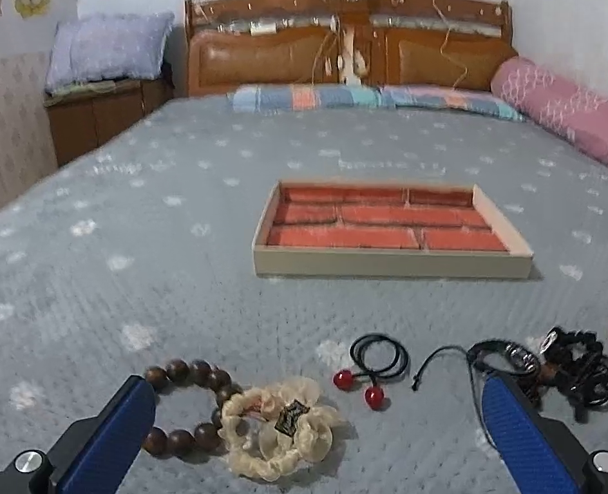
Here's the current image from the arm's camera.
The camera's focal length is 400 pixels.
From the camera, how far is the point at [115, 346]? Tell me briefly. The point at [115, 346] sits 33.4 cm from the camera.
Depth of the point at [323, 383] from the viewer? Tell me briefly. The distance between the lens and the point at [323, 383] is 30.7 cm.
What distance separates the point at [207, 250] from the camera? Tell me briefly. From the viewpoint of this photo, the point at [207, 250] is 50.0 cm away.
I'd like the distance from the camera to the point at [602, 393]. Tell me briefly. From the lens, the point at [602, 393] is about 24.0 cm away.
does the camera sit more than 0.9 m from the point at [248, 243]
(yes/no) no
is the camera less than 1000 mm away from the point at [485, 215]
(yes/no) yes
